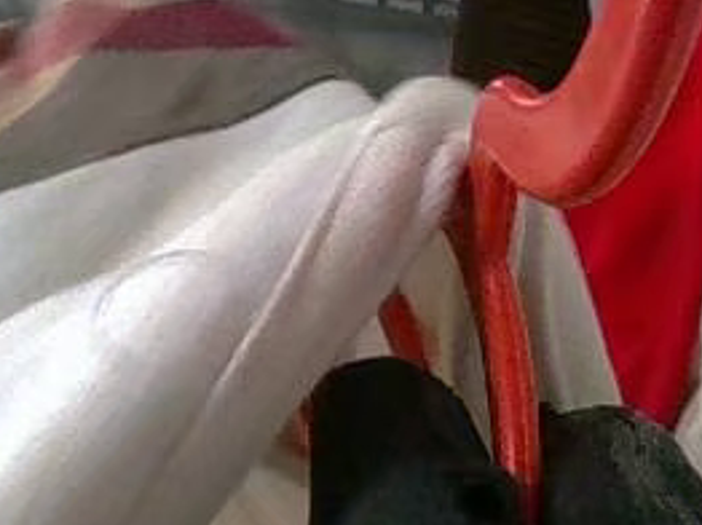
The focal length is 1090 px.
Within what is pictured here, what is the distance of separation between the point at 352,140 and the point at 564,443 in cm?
3.2

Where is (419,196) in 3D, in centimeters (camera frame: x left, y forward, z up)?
(-0.6, 9.5, 0.6)

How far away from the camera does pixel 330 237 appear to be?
90 millimetres

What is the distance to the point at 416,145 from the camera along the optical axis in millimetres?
96

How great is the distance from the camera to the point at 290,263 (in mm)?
88

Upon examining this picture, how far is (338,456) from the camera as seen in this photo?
79 millimetres

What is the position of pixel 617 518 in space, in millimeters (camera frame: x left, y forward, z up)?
(-18, 71, -18)

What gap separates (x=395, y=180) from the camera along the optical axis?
9.4 centimetres

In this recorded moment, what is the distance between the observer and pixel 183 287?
84 millimetres

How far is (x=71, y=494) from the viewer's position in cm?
7.6

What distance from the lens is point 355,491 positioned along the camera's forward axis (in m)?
0.07

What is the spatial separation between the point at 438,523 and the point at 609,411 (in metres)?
0.03

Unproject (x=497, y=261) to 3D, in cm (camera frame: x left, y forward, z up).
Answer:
(-1.4, 9.9, 0.0)

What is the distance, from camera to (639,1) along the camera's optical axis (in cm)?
6.4
